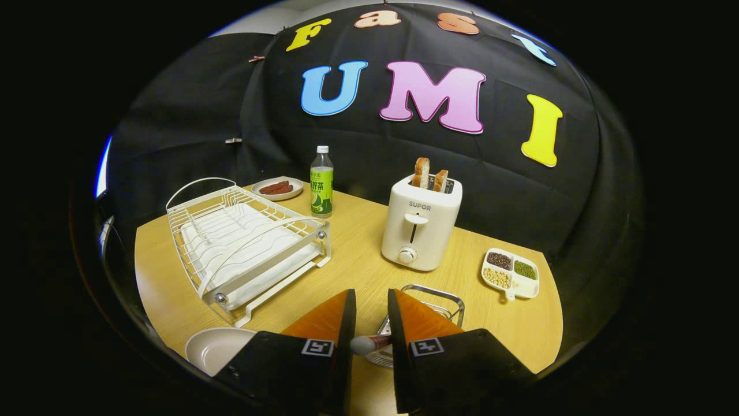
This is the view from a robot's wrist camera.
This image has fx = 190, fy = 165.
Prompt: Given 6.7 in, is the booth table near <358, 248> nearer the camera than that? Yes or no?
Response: no

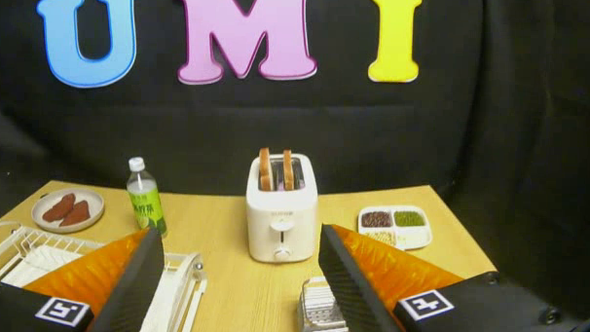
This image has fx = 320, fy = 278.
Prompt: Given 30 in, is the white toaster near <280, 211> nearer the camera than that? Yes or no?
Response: yes

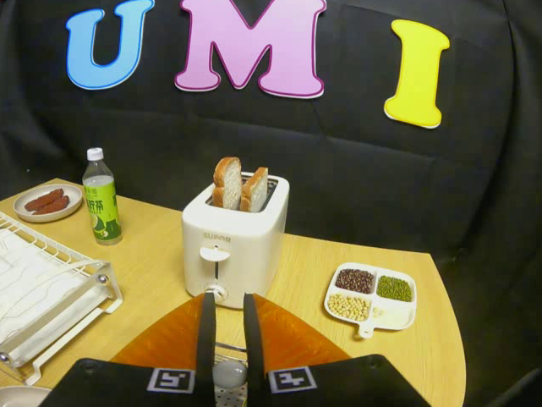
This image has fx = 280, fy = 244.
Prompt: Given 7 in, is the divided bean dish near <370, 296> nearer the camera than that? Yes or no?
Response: no

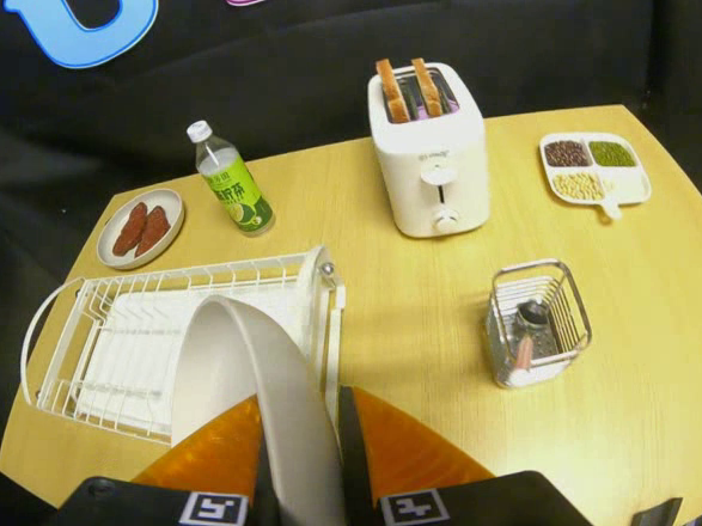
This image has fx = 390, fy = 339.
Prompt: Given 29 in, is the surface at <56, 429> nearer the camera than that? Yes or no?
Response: yes

